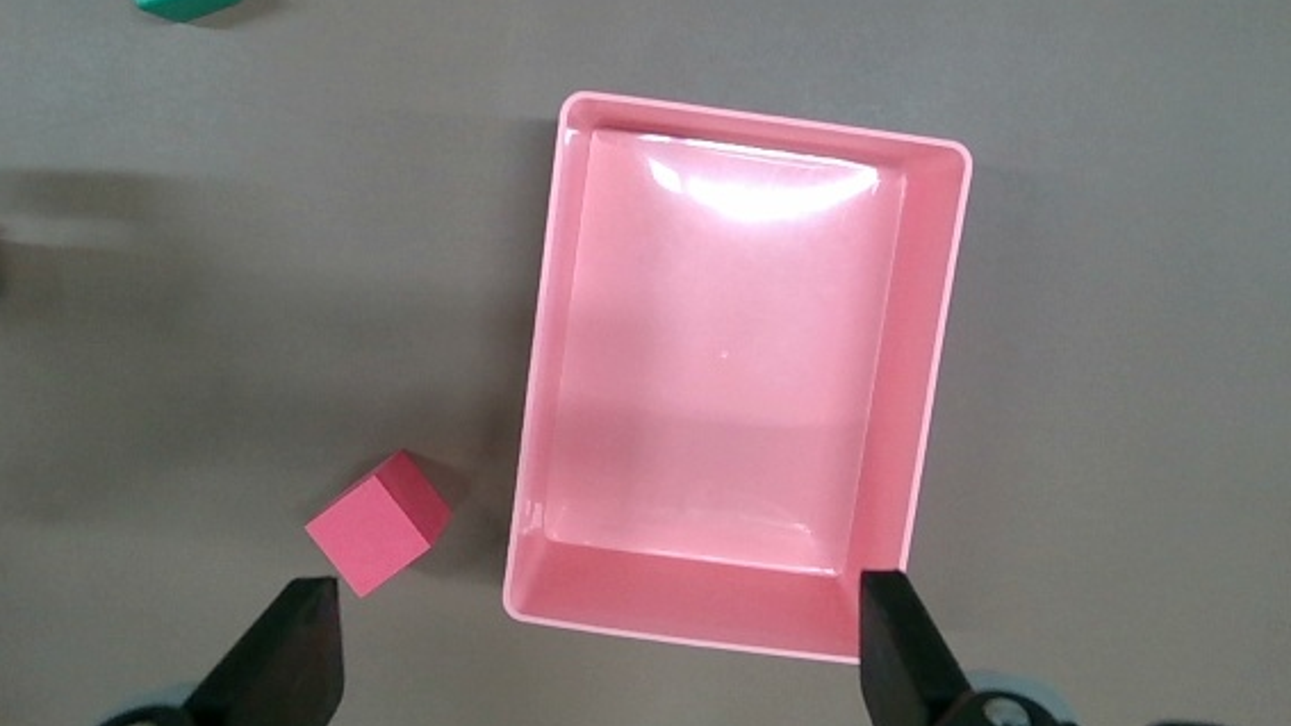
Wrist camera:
To centre the pink box near <388, 520> in the next shot, should the wrist yaw left or right? Answer: left
Which border of the frame, left or right, lies nearest the pink box near <388, 520>? Answer: left
